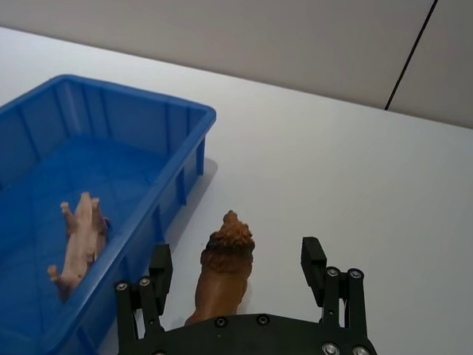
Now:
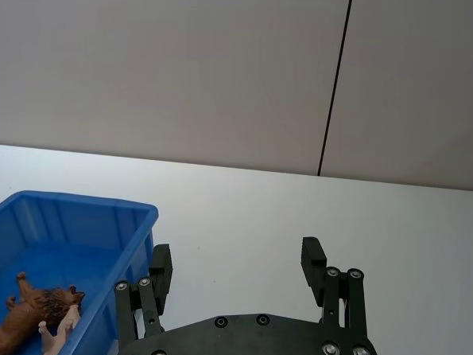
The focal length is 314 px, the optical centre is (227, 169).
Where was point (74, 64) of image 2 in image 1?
out of view
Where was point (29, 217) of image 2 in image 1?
[71, 105]
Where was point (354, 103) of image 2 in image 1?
[457, 24]
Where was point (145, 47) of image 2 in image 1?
out of view
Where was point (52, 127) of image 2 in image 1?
[94, 20]
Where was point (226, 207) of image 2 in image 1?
[281, 128]
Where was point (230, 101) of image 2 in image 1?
[302, 7]
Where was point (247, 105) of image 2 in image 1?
[321, 14]
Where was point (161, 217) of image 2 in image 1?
[210, 129]
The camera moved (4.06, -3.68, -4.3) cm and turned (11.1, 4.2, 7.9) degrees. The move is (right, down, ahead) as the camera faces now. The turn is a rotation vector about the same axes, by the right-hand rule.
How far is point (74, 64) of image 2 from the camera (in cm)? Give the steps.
Same point in image 1: out of view, so can't triangulate
Depth by eye ≈ 54.9 cm
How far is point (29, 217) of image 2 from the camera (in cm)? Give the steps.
Same point in image 1: (71, 105)
Lens distortion: small
Without the rotation = (71, 105) rotated by (-11.1, -4.2, -7.9) degrees = (40, 189)
Parallax in y = 189 − 217 = -28 px
Pixels from centre = 189 − 169 = 20 px
Depth = (focal length × move down − pixels from centre × move ahead) ÷ parallax = (314 × (-3.68) − 20 × (-4.3)) ÷ (-28) = (-1155.52 − (-86)) ÷ (-28) = -1069.52 ÷ (-28) = 38.2 cm
